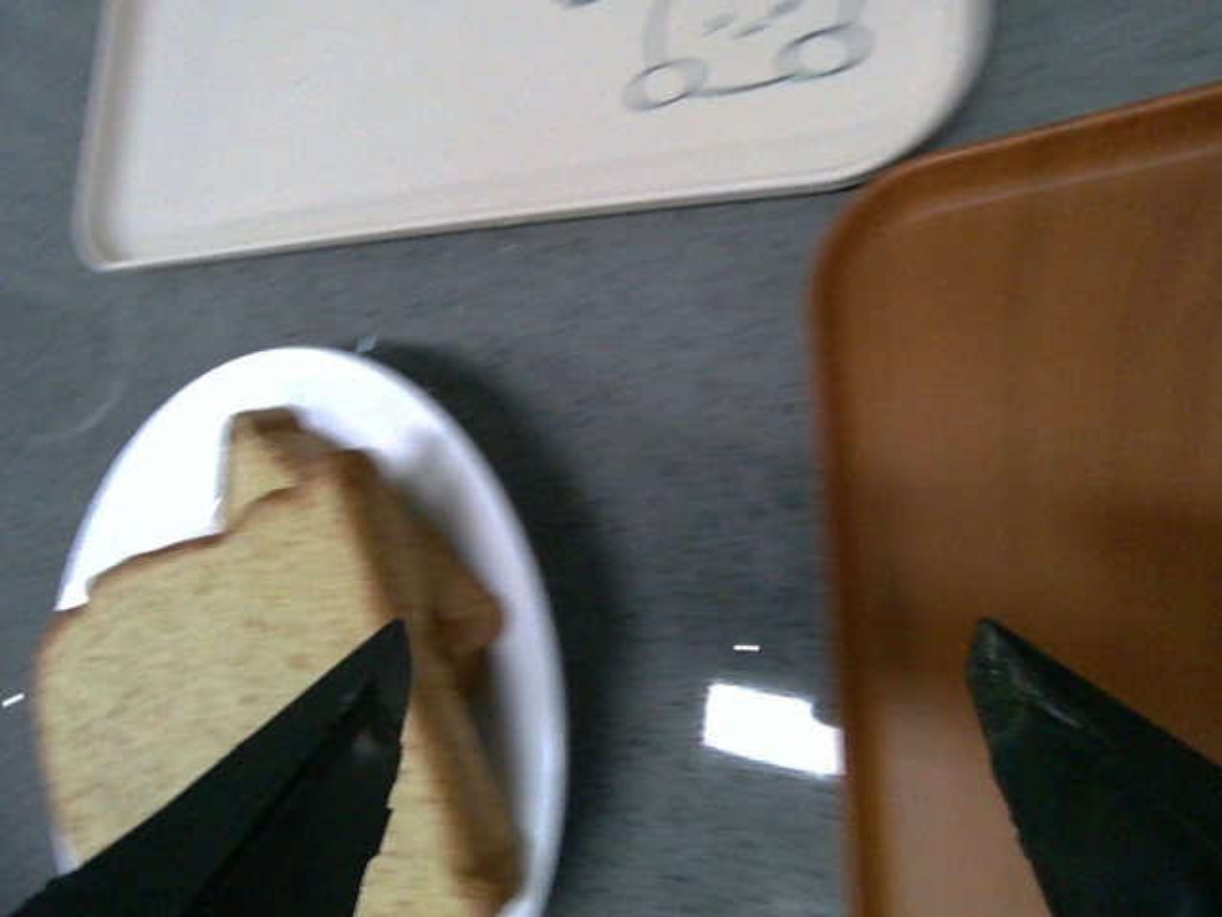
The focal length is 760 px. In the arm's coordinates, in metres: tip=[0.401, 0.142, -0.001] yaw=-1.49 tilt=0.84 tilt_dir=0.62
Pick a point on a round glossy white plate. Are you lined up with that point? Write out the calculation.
Round glossy white plate: pixel (159, 495)
Spot straight below the gripper: (824, 622)
Gap right in the image ≈ -0.237 m
Gap up in the image ≈ 0.039 m
Image right, in the arm's axes = (cos(yaw), sin(yaw)) = (cos(-1.49), sin(-1.49)) = (0.081, -0.997)
Image up, in the arm's axes = (-sin(yaw), cos(yaw)) = (0.997, 0.081)
Move = gap right × image right + gap up × image up = -0.237 × (0.081, -0.997) + 0.039 × (0.997, 0.081) = (0.020, 0.239) m
New position = tip + move = (0.401, 0.142) + (0.020, 0.239) = (0.421, 0.381) m
Length of the move = √(0.020² + 0.239²) = 0.240 m
Lined up (within 0.02 m)? 0.240 ≥ 0.02, so no
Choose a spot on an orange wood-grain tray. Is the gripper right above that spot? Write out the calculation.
Orange wood-grain tray: pixel (1016, 329)
Spot straight below the gripper: (824, 622)
Gap right in the image ≈ 0.042 m
Gap up in the image ≈ 0.063 m
Image right, in the arm's axes = (cos(yaw), sin(yaw)) = (cos(-1.49), sin(-1.49)) = (0.081, -0.997)
Image up, in the arm's axes = (-sin(yaw), cos(yaw)) = (0.997, 0.081)
Move = gap right × image right + gap up × image up = 0.042 × (0.081, -0.997) + 0.063 × (0.997, 0.081) = (0.066, -0.037) m
New position = tip + move = (0.401, 0.142) + (0.066, -0.037) = (0.467, 0.105) m
Length of the move = √(0.066² + (-0.037)²) = 0.076 m
Lined up (within 0.02 m)? 0.076 ≥ 0.02, so no
